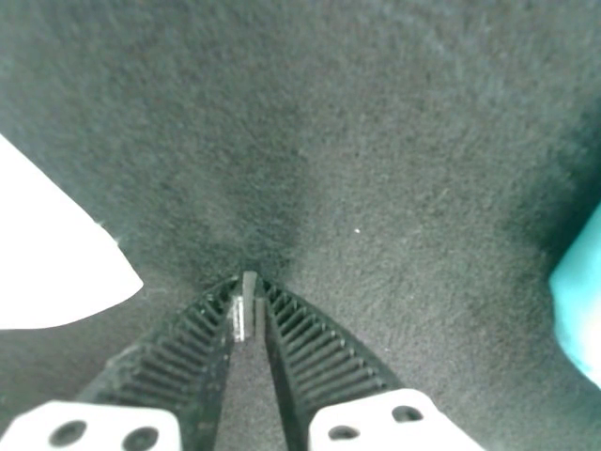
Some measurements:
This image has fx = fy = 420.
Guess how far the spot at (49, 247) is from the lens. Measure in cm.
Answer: Approx. 13.5cm
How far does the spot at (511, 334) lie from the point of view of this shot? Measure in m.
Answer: Approx. 0.171m
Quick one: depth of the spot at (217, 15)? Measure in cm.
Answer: Approx. 11.5cm
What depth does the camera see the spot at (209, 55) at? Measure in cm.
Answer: Approx. 12.0cm
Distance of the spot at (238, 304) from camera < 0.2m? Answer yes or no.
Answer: Yes
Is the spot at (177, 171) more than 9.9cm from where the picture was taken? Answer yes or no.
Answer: Yes
